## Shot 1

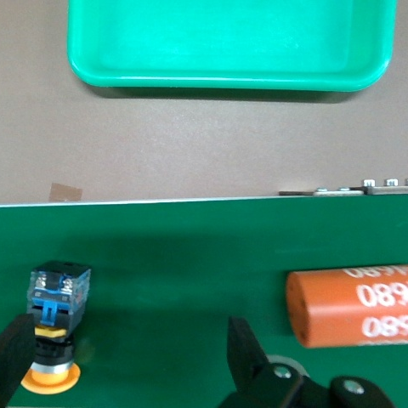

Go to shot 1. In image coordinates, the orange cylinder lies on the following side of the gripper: right.
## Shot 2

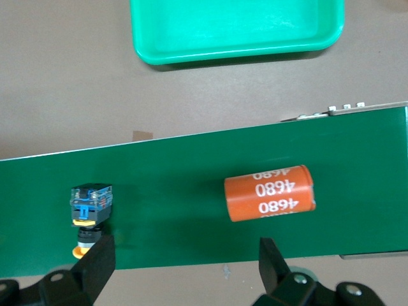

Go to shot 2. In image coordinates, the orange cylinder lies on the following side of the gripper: right.
